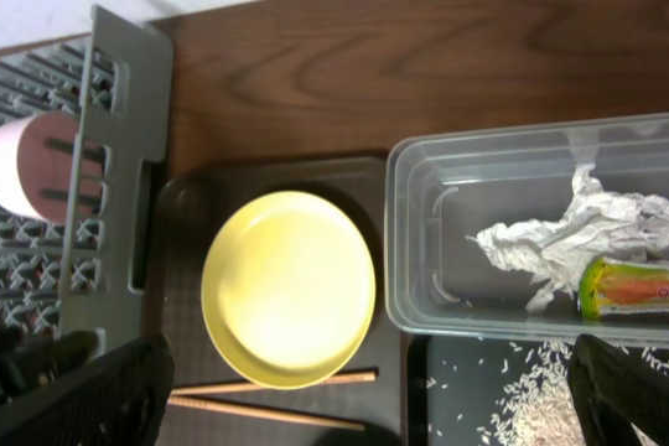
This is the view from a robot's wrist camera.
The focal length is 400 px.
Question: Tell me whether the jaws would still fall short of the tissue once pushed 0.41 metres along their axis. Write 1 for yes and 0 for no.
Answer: 0

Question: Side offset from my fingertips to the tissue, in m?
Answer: 0.190 metres right

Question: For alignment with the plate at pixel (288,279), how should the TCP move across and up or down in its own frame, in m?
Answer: 0.080 metres left; 0.150 metres down

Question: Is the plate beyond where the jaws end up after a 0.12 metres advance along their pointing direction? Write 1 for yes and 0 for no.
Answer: 1

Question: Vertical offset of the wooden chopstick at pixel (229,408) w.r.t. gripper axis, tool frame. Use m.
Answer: 0.269 metres down

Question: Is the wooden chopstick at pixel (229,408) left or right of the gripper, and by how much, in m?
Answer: 0.139 metres left

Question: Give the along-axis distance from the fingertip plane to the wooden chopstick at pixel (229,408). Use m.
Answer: 0.216 metres

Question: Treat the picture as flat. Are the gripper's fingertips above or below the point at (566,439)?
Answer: above

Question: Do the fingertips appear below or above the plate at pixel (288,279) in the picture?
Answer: below

